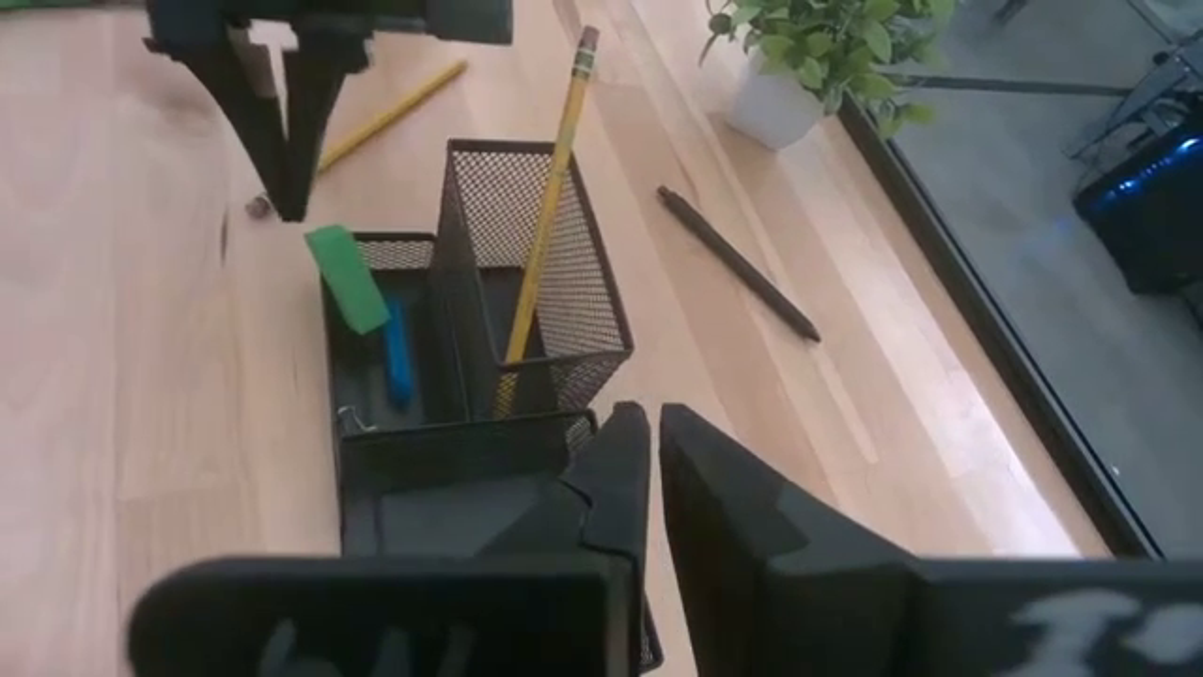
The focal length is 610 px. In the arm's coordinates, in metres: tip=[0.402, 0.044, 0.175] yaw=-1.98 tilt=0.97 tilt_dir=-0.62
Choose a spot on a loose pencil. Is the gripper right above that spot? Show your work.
Loose pencil: pixel (391, 115)
Going straight down, the gripper lands at: (496, 606)
Offset right in the image: about -0.092 m
Offset up in the image: about 0.265 m
Image right, in the arm's axes = (cos(yaw), sin(yaw)) = (cos(-1.98), sin(-1.98)) = (-0.398, -0.917)
Image up, in the arm's axes = (-sin(yaw), cos(yaw)) = (0.917, -0.398)
Move = offset right * image right + offset up * image up = -0.092 * (-0.398, -0.917) + 0.265 * (0.917, -0.398) = (0.280, -0.021) m
Goal = tip + move = (0.402, 0.044) + (0.280, -0.021) = (0.682, 0.023) m
Length of the move = sqrt(0.280^2 + (-0.021)^2) = 0.281 m
Lined up (within 0.02 m)? 0.281 >= 0.02, so no
